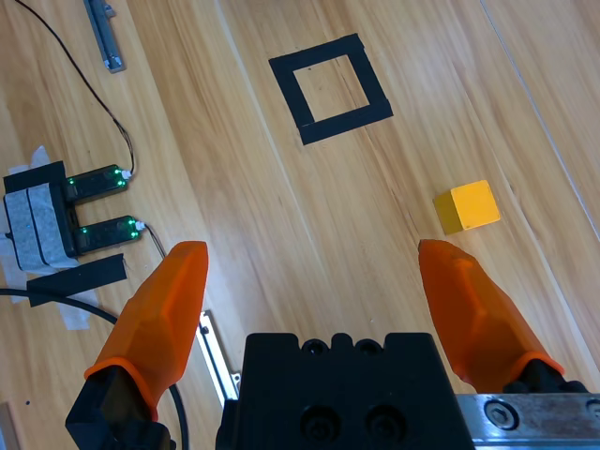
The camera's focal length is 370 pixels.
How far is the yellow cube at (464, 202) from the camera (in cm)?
34.4
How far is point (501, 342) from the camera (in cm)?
9.8
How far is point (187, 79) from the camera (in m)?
0.377
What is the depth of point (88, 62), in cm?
37.1
